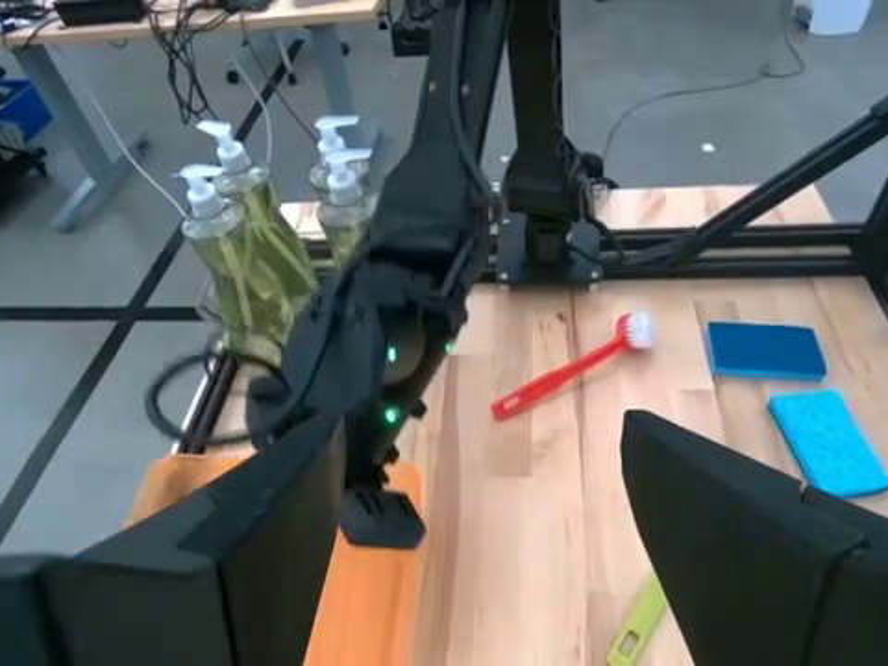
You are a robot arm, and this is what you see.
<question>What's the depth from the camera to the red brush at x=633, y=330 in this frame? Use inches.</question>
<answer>25in</answer>
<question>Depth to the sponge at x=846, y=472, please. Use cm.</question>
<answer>52cm</answer>
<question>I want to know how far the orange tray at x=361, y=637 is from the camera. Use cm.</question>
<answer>49cm</answer>
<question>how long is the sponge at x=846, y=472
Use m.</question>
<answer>0.10m</answer>
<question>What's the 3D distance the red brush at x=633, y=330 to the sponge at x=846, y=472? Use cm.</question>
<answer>23cm</answer>
